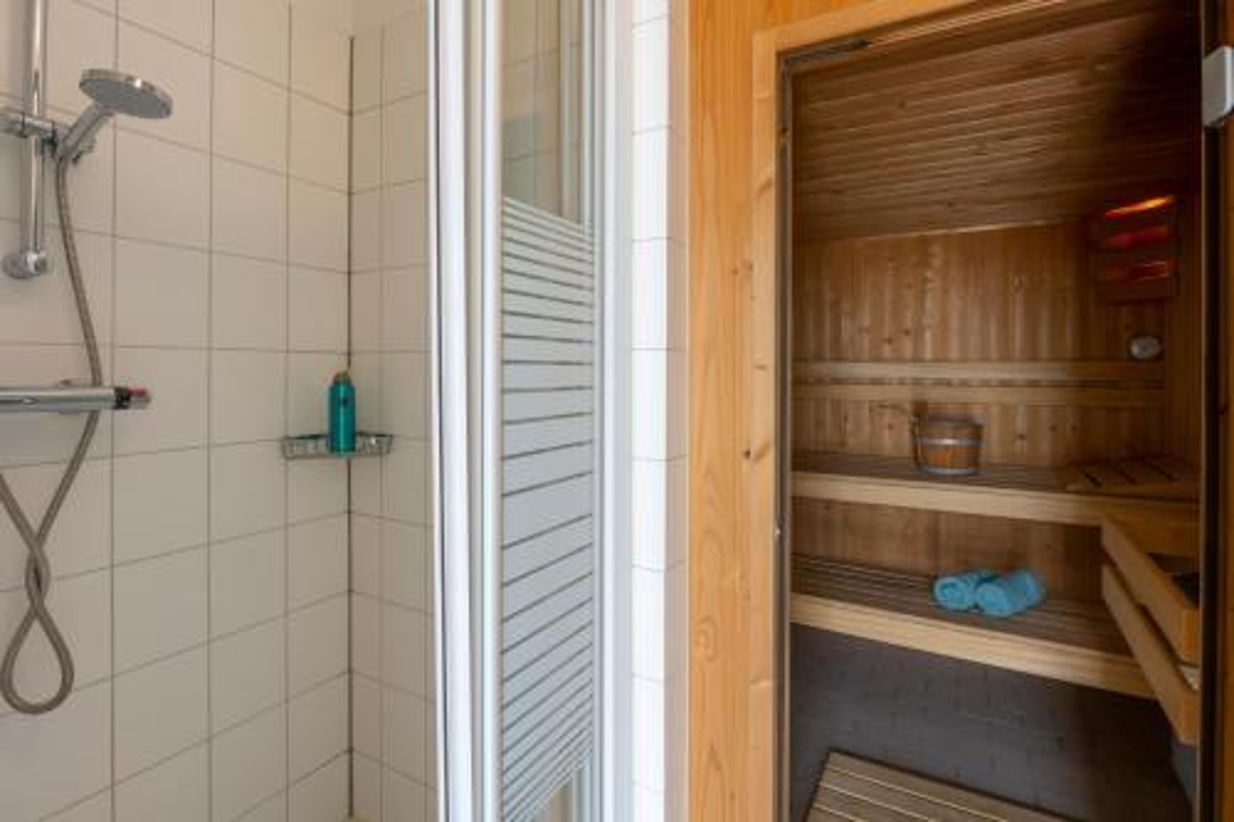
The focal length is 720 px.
- Estimate the square white tile at pixel 159,608's real width, not how big it looks in the image. (Unit: metres) Round it.
= 0.2
- how long the green shampoo bottle is? (Unit: metres) Round it.
= 0.2
- For a 0.08 m opening, is the green shampoo bottle narrow enough?
= yes
- distance from the green shampoo bottle at pixel 341,413 to the shower head at pixel 112,104? (Unit: metres) Round it.
= 0.7
